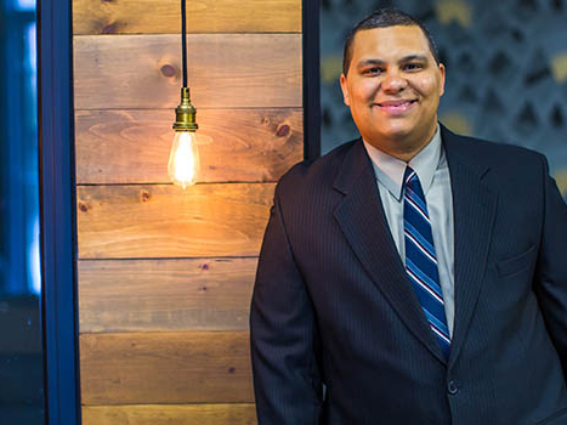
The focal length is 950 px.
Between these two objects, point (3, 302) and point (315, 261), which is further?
point (3, 302)

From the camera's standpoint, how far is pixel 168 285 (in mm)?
2236

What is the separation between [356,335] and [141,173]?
72cm

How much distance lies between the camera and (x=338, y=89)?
4766 mm

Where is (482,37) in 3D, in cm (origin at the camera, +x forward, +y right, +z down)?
(474, 101, -89)

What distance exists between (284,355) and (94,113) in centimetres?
77

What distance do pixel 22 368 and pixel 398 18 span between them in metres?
1.26

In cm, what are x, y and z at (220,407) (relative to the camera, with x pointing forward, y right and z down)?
(225, -15, 46)

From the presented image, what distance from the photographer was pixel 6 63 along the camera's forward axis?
7.51 ft

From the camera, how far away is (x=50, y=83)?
2.20 meters

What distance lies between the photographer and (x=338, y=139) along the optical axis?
4813mm

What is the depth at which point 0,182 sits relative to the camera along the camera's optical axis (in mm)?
2304

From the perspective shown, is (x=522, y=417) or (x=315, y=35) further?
(x=315, y=35)

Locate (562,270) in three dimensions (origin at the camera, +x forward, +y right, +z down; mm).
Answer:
(1824, 547, 113)

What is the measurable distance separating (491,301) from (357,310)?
0.25 metres

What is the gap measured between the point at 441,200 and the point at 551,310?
311 mm

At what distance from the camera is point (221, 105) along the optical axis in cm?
219

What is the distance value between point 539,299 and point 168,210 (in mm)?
873

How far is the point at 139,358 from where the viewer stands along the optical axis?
88.5 inches

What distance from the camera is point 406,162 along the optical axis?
1.87 metres

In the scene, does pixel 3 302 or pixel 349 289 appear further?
pixel 3 302
